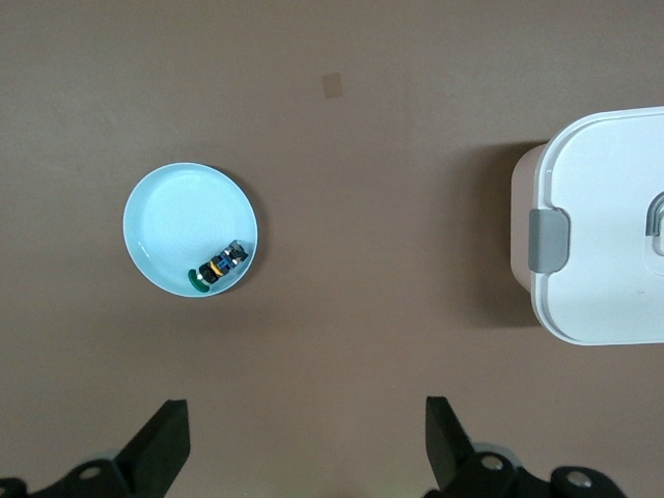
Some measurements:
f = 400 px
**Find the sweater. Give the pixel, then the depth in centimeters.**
No sweater visible

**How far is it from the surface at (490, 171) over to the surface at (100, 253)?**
55.8 cm

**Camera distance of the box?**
40.6 cm

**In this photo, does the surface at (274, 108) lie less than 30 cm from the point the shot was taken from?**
No

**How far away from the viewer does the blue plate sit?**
56.2 cm

